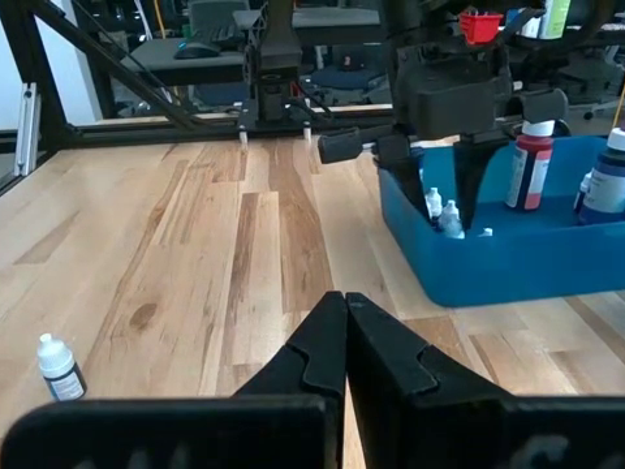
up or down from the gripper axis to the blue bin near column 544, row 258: Down.
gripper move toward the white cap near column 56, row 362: 15.9cm left, 10.2cm down and 11.1cm forward.
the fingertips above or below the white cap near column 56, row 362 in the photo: Above.
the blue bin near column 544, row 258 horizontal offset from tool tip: 16.1cm right.
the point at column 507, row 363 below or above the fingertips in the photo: Below.
